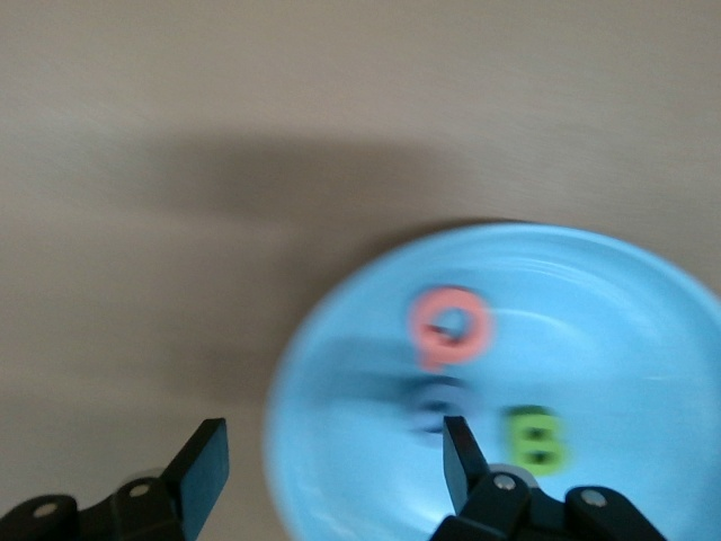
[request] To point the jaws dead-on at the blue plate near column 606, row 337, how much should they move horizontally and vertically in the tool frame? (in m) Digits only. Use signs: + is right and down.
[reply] (+0.113, -0.030)
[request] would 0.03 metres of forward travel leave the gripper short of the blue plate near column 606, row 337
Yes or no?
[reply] no
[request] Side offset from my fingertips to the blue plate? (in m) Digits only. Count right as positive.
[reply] +0.113
